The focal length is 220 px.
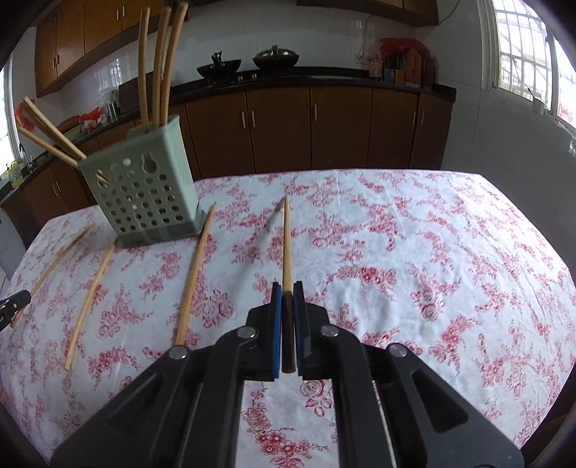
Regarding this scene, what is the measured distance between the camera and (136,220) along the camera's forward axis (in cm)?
23.0

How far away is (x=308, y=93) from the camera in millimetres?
1109

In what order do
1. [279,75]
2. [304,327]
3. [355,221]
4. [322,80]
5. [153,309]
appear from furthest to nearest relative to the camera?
[279,75], [322,80], [355,221], [153,309], [304,327]

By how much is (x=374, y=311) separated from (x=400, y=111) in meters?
1.528

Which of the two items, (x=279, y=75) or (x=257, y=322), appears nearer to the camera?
(x=257, y=322)

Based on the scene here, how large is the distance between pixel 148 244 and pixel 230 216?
122mm

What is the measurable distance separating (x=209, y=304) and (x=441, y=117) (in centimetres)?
187.5

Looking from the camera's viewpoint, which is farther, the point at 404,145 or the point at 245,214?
the point at 404,145

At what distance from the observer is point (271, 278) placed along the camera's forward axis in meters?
0.210

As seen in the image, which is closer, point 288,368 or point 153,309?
point 288,368

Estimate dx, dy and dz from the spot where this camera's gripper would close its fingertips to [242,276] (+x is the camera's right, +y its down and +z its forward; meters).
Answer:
(-0.045, 0.004, 0.084)

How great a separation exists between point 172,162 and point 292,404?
23.9cm

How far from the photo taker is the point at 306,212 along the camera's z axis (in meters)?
0.290

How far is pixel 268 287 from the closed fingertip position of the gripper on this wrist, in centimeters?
7.7

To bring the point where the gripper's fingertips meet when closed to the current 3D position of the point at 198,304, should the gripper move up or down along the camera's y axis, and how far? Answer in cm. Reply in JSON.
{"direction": "down", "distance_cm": 2.8}

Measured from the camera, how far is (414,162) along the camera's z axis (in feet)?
4.798

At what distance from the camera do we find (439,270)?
7.88 inches

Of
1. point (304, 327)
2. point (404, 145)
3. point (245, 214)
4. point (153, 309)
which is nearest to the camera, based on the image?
point (304, 327)

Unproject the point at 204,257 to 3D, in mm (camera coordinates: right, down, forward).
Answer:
(-92, 25, 235)

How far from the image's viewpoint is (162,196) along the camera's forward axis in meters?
0.217

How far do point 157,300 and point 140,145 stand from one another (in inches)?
6.13

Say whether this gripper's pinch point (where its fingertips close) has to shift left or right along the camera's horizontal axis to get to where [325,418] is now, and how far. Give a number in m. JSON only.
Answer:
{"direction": "right", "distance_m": 0.026}

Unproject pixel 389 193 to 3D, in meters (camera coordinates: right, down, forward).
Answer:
(0.164, -0.067, 0.322)

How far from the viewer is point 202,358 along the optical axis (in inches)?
2.52

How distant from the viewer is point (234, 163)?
1360 millimetres

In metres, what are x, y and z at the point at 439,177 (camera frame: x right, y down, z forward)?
(0.322, -0.122, 0.376)

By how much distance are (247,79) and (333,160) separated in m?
0.789
